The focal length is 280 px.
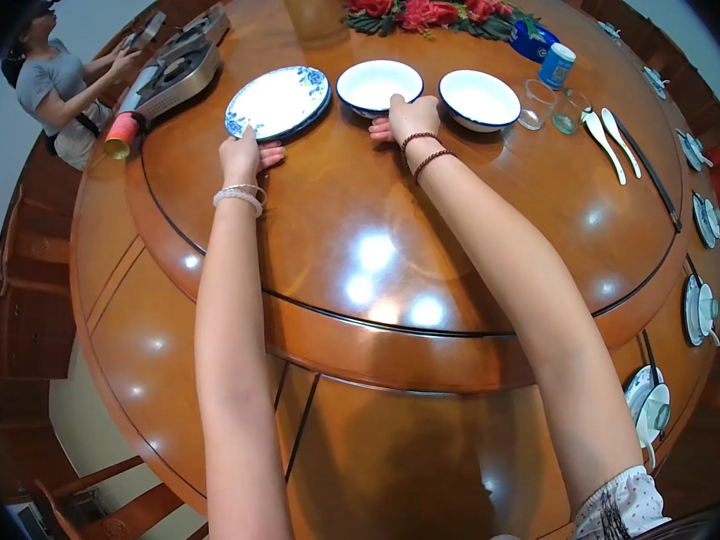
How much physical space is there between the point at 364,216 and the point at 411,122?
0.382 ft

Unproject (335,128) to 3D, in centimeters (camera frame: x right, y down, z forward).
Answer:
(-3.4, -19.3, 34.1)

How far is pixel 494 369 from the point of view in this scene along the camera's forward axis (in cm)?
25.2

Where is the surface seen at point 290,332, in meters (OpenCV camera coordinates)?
(-0.075, 0.067, 0.286)

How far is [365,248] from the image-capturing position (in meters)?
0.295

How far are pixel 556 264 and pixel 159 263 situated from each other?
1.502ft

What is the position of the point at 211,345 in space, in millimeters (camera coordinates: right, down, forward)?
(-110, 55, 178)

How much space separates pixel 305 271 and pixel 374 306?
8.5cm

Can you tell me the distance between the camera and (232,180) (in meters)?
0.262

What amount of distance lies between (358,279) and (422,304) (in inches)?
2.83

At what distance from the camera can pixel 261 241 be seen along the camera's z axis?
12.35 inches

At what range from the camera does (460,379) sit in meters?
0.255

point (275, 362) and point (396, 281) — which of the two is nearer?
point (396, 281)

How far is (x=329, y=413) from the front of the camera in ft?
1.071

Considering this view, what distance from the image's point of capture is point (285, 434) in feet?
1.070

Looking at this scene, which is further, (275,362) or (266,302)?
(275,362)

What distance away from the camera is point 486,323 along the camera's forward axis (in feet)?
0.868

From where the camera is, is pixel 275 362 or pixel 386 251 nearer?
pixel 386 251

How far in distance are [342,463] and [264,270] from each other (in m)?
0.273

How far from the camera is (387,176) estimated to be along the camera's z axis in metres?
0.314

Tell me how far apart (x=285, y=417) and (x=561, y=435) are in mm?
331
